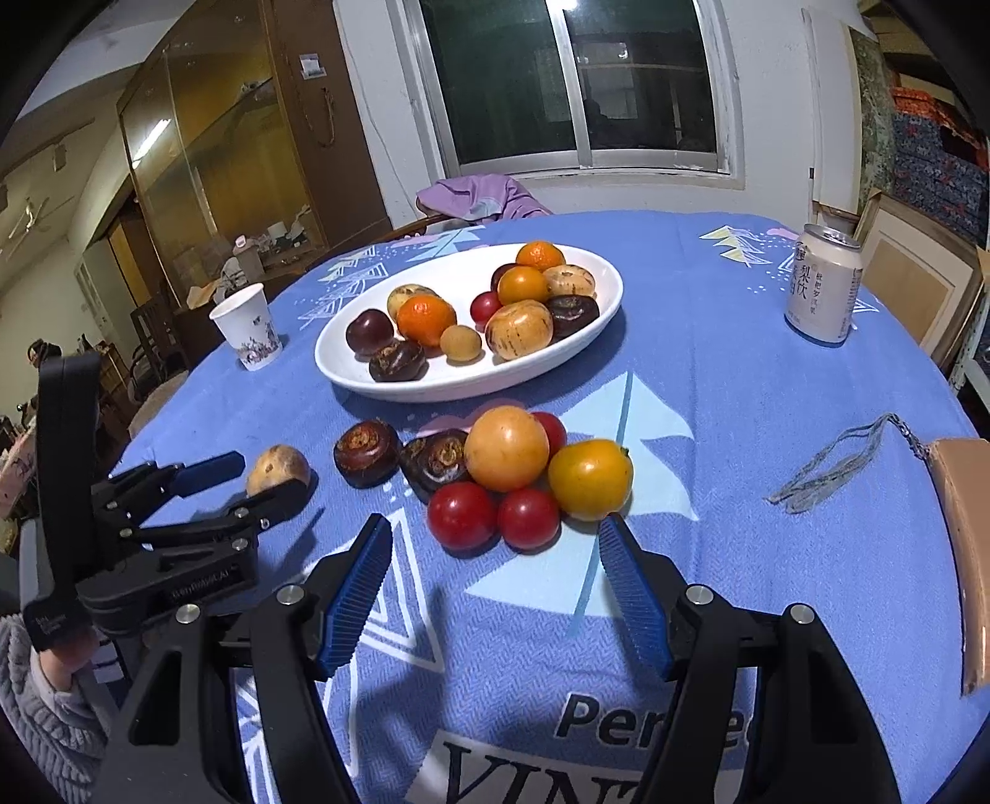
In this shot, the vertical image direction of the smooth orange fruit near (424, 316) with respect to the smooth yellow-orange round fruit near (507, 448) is up.
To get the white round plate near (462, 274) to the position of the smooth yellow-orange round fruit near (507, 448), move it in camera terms 4.1 centimeters to the right, 16.8 centimeters down and 22.8 centimeters back.
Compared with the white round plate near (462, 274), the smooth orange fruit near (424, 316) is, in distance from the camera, closer.
